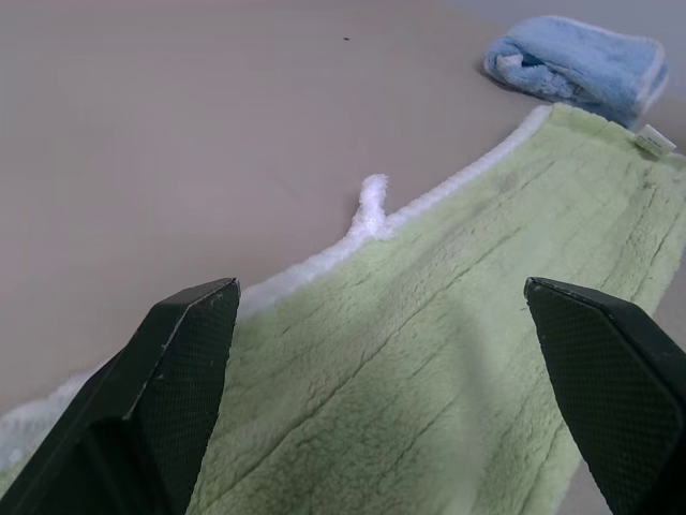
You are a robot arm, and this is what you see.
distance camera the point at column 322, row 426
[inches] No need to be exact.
4
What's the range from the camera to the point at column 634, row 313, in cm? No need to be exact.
7
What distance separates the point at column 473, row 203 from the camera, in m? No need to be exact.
0.21
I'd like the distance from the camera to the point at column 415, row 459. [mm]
116
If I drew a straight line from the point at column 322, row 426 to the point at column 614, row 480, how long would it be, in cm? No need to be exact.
6
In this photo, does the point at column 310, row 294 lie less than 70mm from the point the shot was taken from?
no
